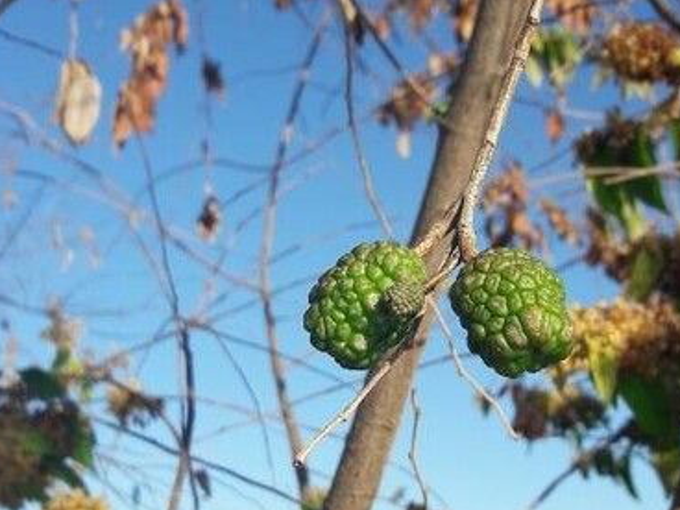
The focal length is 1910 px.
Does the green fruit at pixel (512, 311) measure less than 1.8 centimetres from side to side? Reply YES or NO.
NO.
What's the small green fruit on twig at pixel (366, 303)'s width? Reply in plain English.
The small green fruit on twig at pixel (366, 303) measures 3.4 centimetres across.
